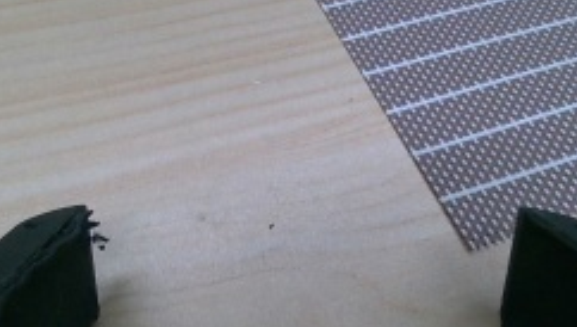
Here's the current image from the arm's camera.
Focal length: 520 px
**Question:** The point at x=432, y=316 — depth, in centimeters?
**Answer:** 9.9 centimeters.

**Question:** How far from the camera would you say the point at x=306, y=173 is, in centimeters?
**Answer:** 11.5 centimeters.

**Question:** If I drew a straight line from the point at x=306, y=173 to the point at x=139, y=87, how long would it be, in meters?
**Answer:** 0.047 meters.

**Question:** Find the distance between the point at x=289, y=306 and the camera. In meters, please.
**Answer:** 0.098 meters.

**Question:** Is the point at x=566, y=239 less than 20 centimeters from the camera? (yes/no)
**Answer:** Yes.

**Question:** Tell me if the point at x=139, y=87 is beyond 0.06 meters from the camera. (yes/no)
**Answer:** Yes.

